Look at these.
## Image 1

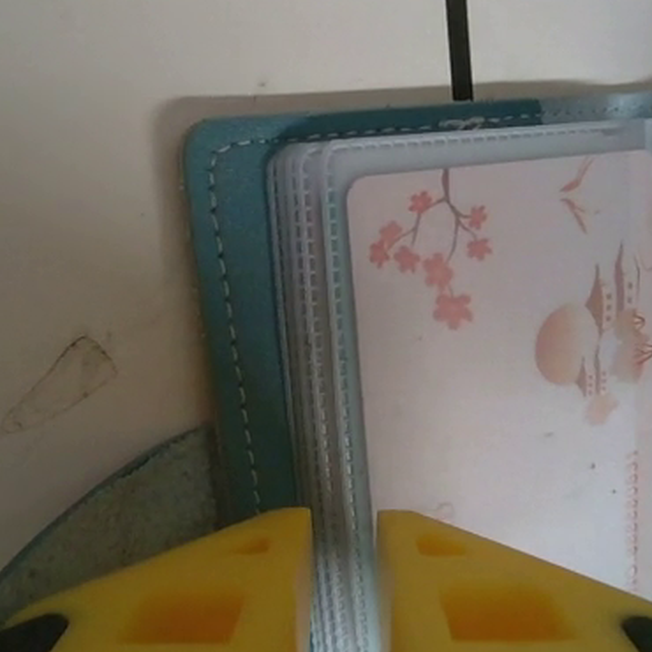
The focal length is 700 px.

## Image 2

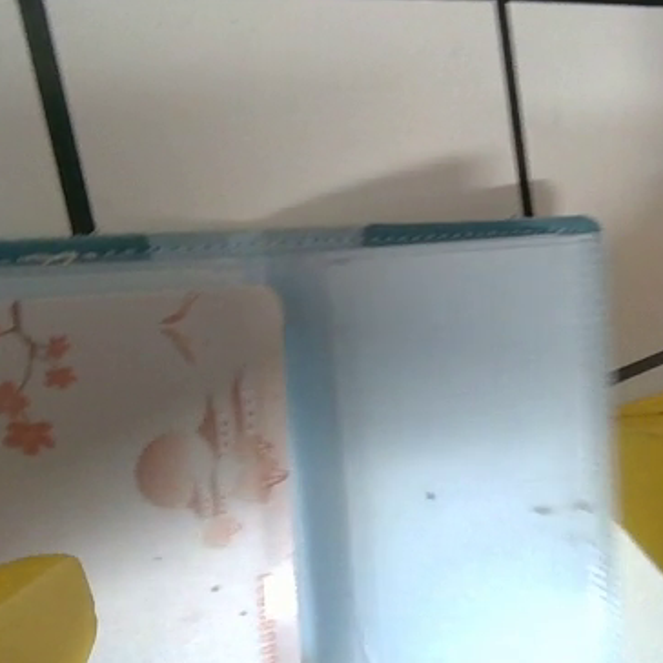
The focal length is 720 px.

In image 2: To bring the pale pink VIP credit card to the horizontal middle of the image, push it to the right.
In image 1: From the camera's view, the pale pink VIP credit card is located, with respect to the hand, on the right.
